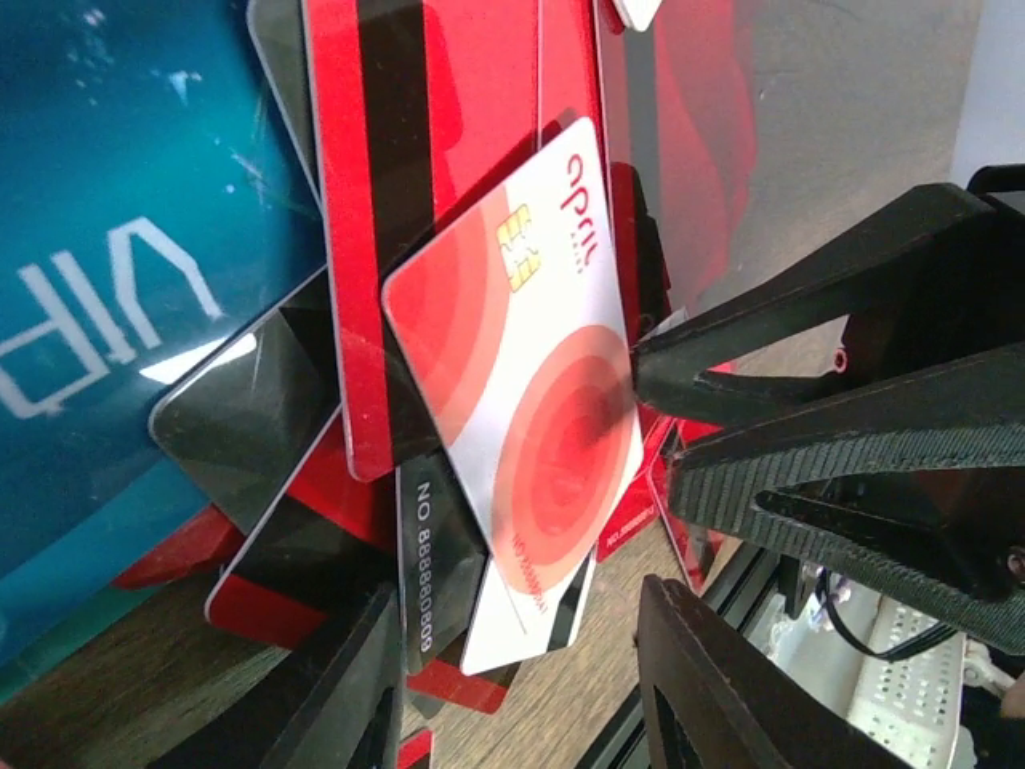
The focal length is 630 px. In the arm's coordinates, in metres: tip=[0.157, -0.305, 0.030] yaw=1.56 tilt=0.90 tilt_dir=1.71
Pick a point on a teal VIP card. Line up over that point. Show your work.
Teal VIP card: at (112, 289)
Spot straight below the gripper: (450, 581)
Gap right in the picture ≈ -0.041 m
Gap up in the picture ≈ 0.055 m
Picture right, in the arm's axes = (cos(yaw), sin(yaw)) = (cos(1.56), sin(1.56)) = (0.011, 1.000)
Picture up, in the arm's axes = (-sin(yaw), cos(yaw)) = (-1.000, 0.011)
Move = gap right × picture right + gap up × picture up = -0.041 × (0.011, 1.000) + 0.055 × (-1.000, 0.011) = (-0.055, -0.040) m
Target = tip + move = (0.157, -0.305) + (-0.055, -0.040) = (0.102, -0.345) m
Length of the move = √((-0.055)² + (-0.040)²) = 0.068 m
Lined up already (within 0.02 m)? 0.068 ≥ 0.02, so no
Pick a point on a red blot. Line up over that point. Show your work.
Red blot: at (535, 388)
Spot straight below the gripper: (450, 581)
Gap right in the picture ≈ 0.020 m
Gap up in the picture ≈ 0.029 m
Picture right, in the arm's axes = (cos(yaw), sin(yaw)) = (cos(1.56), sin(1.56)) = (0.011, 1.000)
Picture up, in the arm's axes = (-sin(yaw), cos(yaw)) = (-1.000, 0.011)
Move = gap right × picture right + gap up × picture up = 0.020 × (0.011, 1.000) + 0.029 × (-1.000, 0.011) = (-0.029, 0.020) m
Target = tip + move = (0.157, -0.305) + (-0.029, 0.020) = (0.128, -0.285) m
Length of the move = √((-0.029)² + 0.020²) = 0.035 m
Lined up already (within 0.02 m)? 0.035 ≥ 0.02, so no
